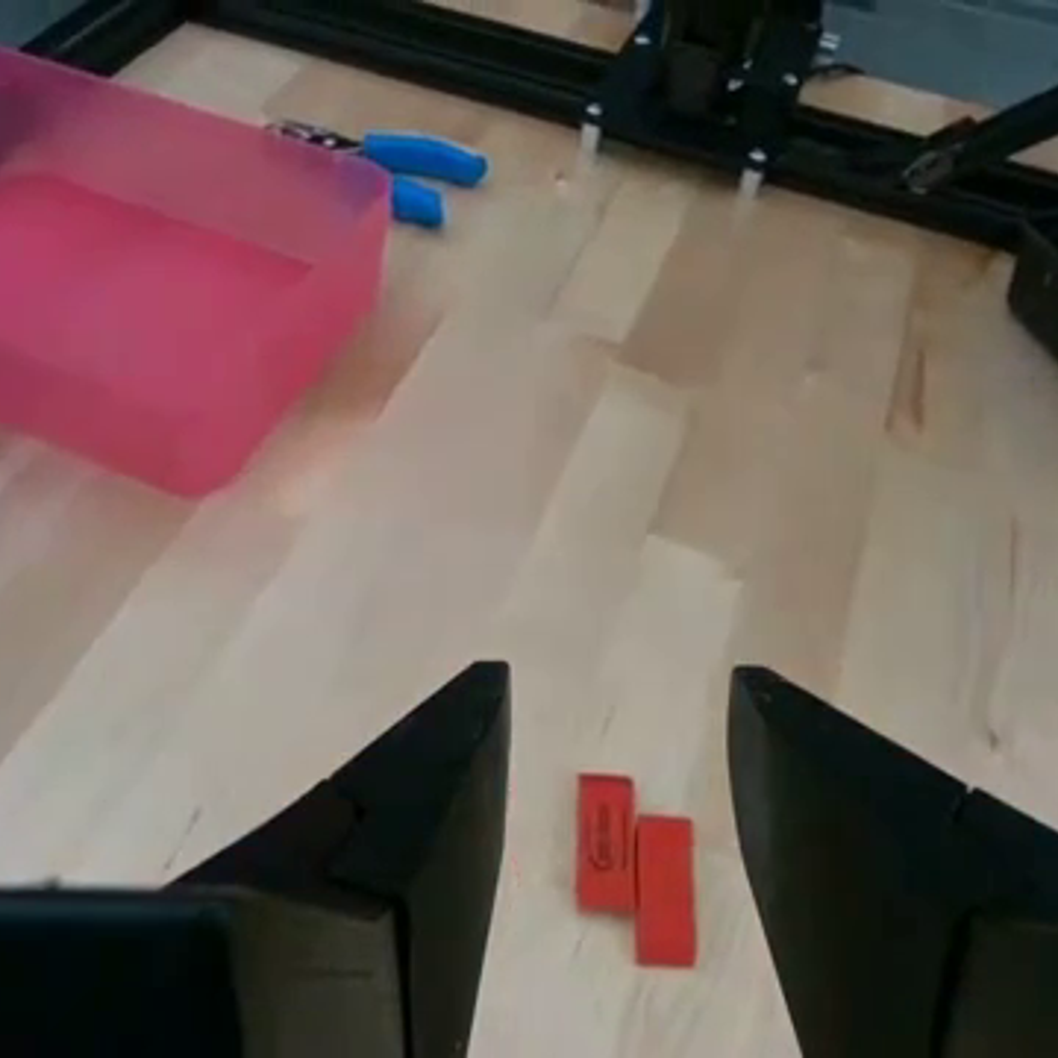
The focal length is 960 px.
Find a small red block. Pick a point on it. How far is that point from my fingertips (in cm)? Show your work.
Where the fingertips would meet: at (614, 705), depth ≈ 11.0 cm
Small red block: at (665, 833), depth ≈ 33.9 cm
Ahead = object depth - fingertip depth = 33.9 - 11.0 = 22.9 cm
Right of the fingertips ≈ 4.0 cm
Down from the fingertips ≈ 8.6 cm
Total distance = √(ahead² + right² + down²) = √(22.9² + 4.0² + 8.6²) = 24.8 cm
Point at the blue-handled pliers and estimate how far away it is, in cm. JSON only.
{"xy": [415, 157], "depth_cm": 57.1}
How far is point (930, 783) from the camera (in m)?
0.076
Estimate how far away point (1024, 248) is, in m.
0.527
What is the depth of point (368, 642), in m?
0.383
